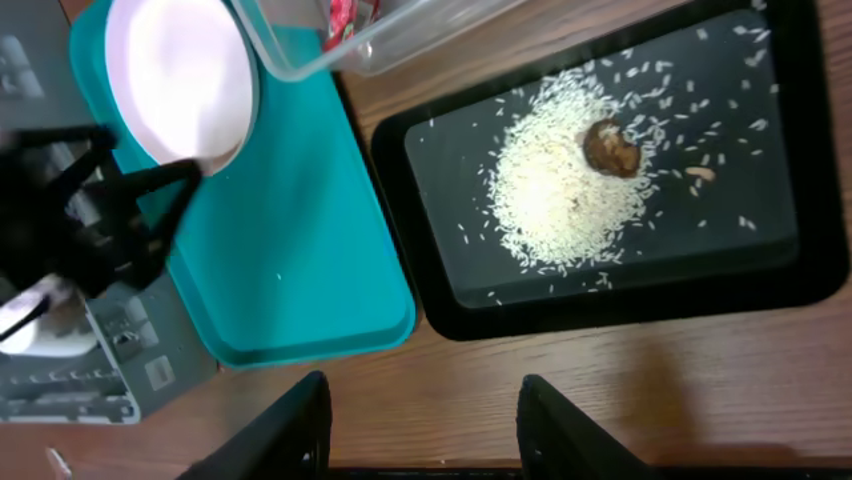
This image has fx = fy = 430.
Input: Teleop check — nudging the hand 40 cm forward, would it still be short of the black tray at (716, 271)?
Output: no
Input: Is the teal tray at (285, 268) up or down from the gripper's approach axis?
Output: down
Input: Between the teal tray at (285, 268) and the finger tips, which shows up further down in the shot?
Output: the finger tips
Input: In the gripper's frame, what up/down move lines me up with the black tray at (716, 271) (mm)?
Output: down 74 mm
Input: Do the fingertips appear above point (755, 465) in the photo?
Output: yes
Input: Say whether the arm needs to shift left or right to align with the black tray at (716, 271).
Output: right
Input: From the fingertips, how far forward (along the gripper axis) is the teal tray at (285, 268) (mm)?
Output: 327 mm
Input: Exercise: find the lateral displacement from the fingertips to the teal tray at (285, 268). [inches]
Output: left 5.7 in
